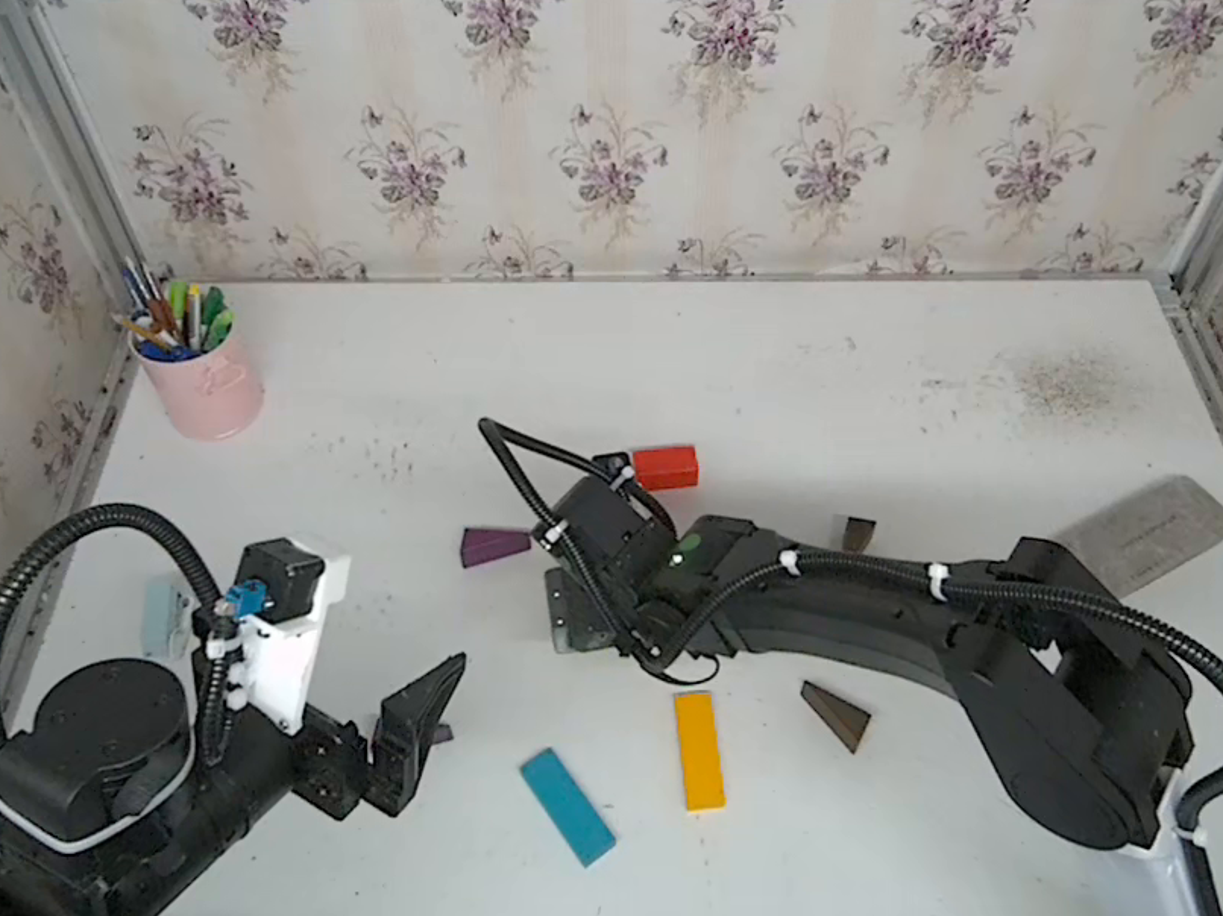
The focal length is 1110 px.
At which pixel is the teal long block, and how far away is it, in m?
(545, 771), 0.871 m
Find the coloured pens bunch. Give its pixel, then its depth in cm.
(167, 320), 104.1 cm
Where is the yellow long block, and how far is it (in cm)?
(700, 756), 88.8 cm
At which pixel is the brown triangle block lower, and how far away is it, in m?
(848, 722), 0.882 m
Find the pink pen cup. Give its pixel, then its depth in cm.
(219, 396), 102.8 cm
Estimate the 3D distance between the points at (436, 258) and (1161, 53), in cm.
77.2
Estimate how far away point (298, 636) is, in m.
0.522
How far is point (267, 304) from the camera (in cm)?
125.9
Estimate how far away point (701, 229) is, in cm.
121.8
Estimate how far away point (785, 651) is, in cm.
64.0
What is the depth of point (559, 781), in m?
0.863
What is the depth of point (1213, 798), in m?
0.530
